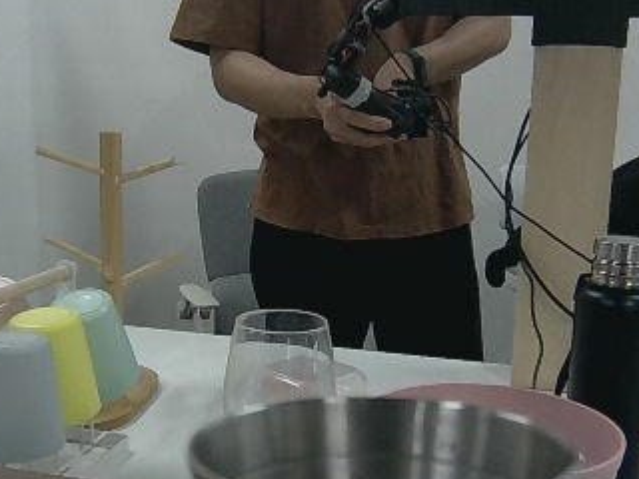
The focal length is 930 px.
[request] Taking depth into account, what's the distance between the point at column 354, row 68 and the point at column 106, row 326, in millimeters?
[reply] About 566 millimeters, straight-line.
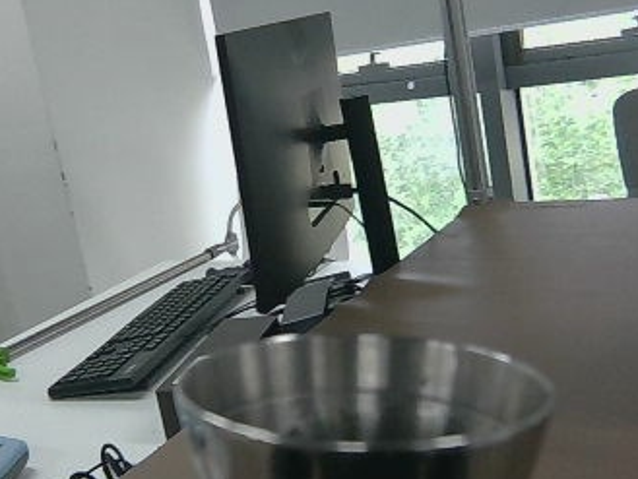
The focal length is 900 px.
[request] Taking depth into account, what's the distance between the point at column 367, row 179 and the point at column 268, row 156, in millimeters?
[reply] About 214 millimeters, straight-line.
